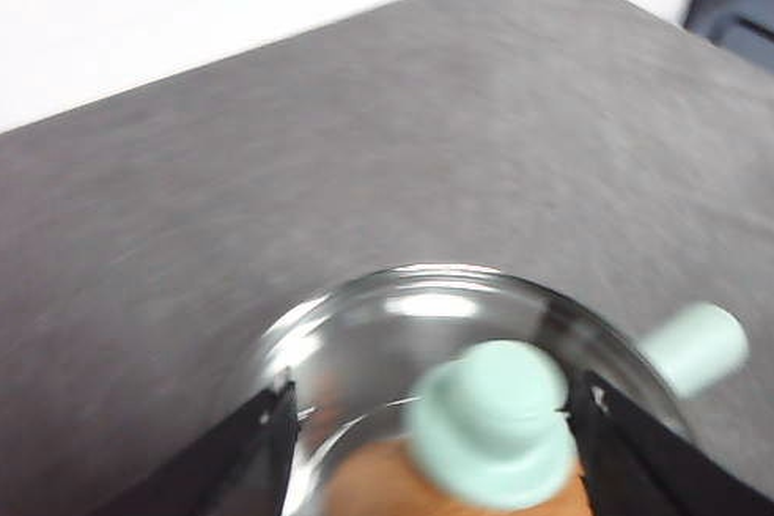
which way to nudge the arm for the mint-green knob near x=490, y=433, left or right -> right
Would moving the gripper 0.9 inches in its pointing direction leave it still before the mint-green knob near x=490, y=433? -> yes
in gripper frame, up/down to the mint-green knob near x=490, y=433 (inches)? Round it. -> 2 down
